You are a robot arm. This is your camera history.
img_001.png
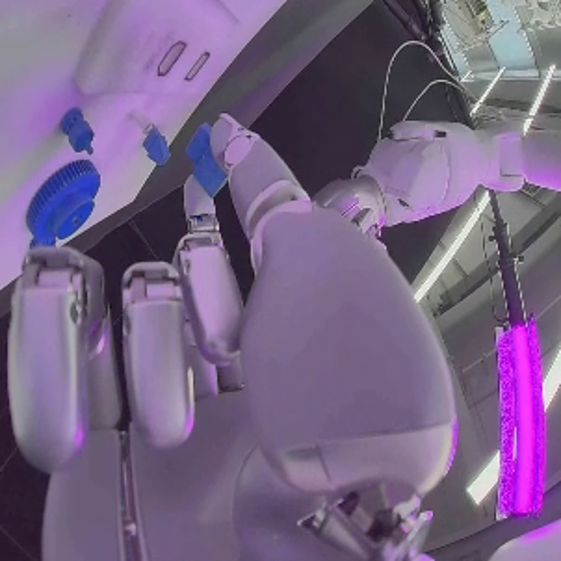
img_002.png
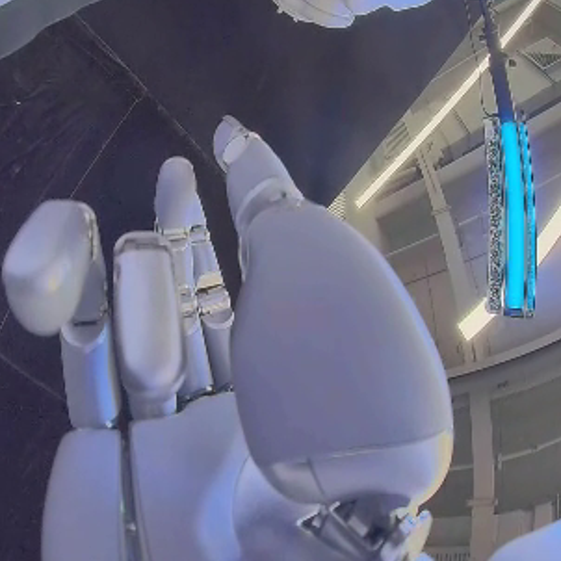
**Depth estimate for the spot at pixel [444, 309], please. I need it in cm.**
approx. 236.6 centimeters

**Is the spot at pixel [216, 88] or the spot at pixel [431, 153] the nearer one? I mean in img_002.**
the spot at pixel [216, 88]

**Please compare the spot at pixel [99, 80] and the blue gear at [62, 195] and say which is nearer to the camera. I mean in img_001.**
the spot at pixel [99, 80]

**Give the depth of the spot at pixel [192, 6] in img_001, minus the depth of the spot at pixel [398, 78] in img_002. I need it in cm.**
-90.7 centimeters

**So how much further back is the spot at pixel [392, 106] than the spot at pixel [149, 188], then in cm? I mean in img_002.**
approx. 36.1 centimeters

